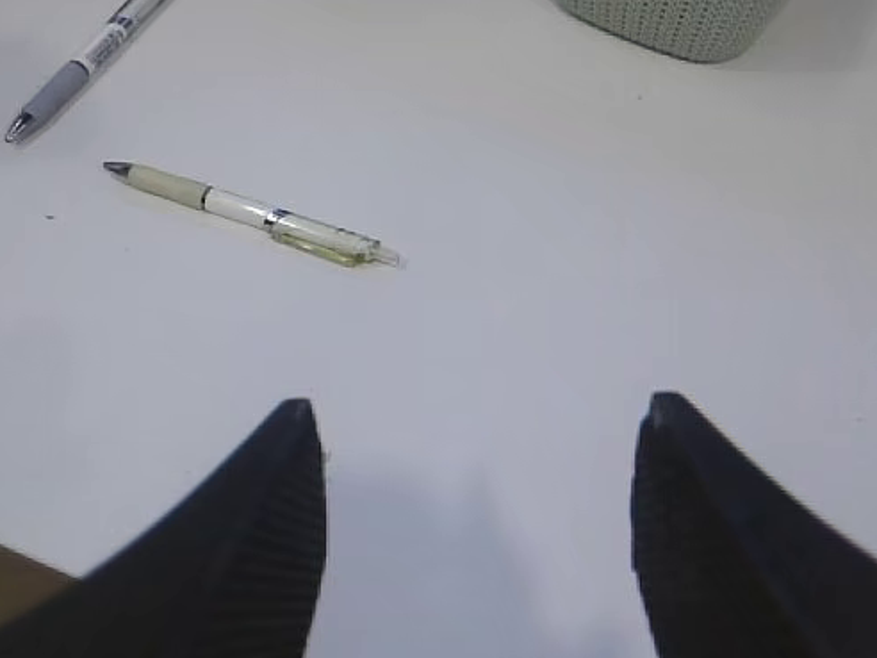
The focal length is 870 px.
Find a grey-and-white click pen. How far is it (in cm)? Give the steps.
Location: (341, 245)
Opposite edges: (104, 167), (398, 265)
Span in the image = sqrt((398 - 104)^2 + (265 - 167)^2) = 310 px
Actual span ≈ 15.0 cm
Depth = focal length * actual span / span in the image = 870 * 15.0 / 310 = 42.1 cm
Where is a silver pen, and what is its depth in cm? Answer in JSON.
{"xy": [72, 79], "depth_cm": 44.8}
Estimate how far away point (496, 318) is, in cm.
39.0
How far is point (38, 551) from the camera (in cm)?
31.9
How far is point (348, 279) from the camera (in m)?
0.397
